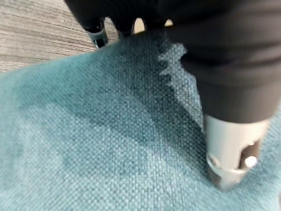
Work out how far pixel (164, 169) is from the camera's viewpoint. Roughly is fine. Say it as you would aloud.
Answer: ninety-one millimetres
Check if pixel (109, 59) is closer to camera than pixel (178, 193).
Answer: no
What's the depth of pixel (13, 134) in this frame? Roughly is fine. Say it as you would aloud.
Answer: one hundred fifteen millimetres
